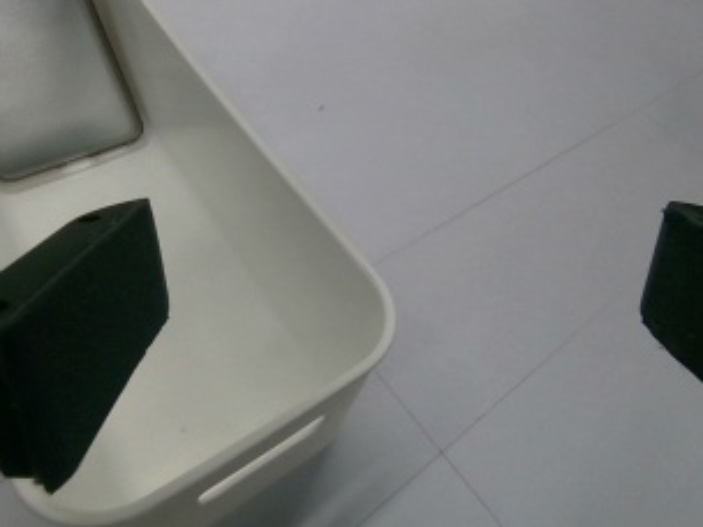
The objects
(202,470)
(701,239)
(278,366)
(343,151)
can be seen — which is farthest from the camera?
(343,151)

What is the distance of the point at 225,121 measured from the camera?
0.613 ft

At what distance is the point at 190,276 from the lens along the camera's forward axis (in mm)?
248

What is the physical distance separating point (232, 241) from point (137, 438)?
9.6 cm

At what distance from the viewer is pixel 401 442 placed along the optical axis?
0.704ft

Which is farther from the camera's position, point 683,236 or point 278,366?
point 278,366

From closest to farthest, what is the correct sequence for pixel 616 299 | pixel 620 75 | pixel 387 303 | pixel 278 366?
1. pixel 387 303
2. pixel 278 366
3. pixel 616 299
4. pixel 620 75

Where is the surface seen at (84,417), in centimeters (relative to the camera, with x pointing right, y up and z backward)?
(-3.7, -2.2, -7.1)

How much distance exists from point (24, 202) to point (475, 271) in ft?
0.779

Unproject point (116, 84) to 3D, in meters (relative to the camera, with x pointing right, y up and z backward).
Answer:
(-0.127, 0.098, -0.277)

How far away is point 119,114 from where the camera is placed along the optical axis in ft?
0.928

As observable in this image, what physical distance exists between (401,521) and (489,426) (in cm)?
5.7

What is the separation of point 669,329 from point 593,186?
0.882 feet

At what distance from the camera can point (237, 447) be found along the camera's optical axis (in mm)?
116

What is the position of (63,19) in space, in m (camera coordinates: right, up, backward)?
(-0.145, 0.123, -0.257)

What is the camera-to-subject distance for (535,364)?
9.57 inches

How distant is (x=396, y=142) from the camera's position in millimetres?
325

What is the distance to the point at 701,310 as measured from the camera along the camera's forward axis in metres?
0.076

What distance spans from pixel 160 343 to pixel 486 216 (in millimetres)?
191

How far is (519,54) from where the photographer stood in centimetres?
40.4

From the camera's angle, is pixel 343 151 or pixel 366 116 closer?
pixel 343 151

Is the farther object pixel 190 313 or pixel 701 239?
pixel 190 313

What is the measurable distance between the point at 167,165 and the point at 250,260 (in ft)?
0.297
